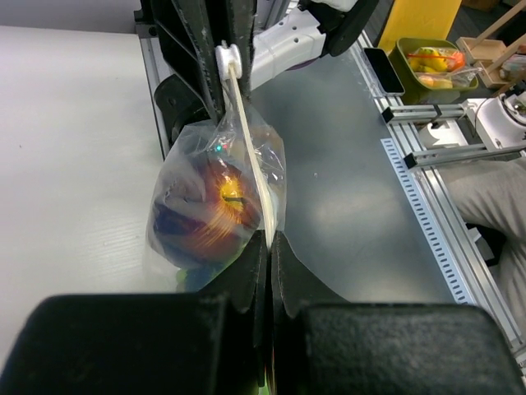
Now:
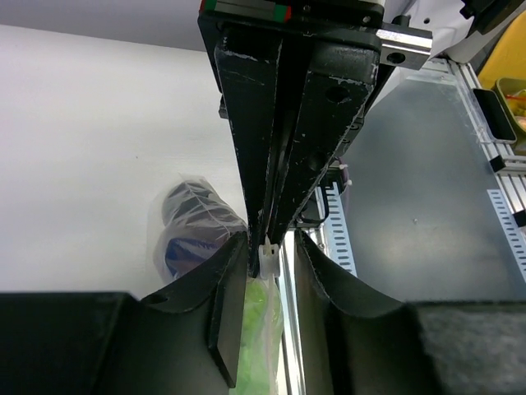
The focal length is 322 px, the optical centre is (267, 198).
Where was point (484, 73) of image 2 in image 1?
[386, 35]
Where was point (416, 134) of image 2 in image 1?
[312, 95]
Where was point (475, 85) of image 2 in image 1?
[366, 45]
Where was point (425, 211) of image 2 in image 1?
[324, 165]
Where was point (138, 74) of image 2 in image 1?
[11, 60]
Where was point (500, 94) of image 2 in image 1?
[401, 53]
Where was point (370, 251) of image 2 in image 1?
hidden
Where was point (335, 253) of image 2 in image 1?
hidden
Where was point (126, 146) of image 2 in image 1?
[8, 137]
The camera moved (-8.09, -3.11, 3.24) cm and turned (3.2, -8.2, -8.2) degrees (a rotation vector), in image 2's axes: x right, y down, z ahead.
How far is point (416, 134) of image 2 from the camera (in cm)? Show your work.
In image 1: (312, 95)
Lens distortion: small
Corrected for the turn = (312, 95) rotated by (-3.2, 8.2, 8.2) degrees = (372, 122)
Disparity in x = 372 - 416 = -44 px
Pixels from centre = 372 - 267 = 105 px
Depth = (focal length × move right - pixels from centre × move ahead) / disparity = (322 × (-8.09) - 105 × 3.24) / (-44) = (-2604.98 - 340.2) / (-44) = -2945.18 / (-44) = 66.9 cm
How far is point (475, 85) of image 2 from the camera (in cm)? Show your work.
In image 1: (366, 45)
Lens distortion: small
Corrected for the turn = (366, 45) rotated by (-3.2, 8.2, 8.2) degrees = (437, 77)
Disparity in x = 437 - 475 = -38 px
Pixels from centre = 437 - 267 = 170 px
Depth = (focal length × move right - pixels from centre × move ahead) / disparity = (322 × (-8.09) - 170 × 3.24) / (-38) = (-2604.98 - 550.8) / (-38) = -3155.78 / (-38) = 83.0 cm
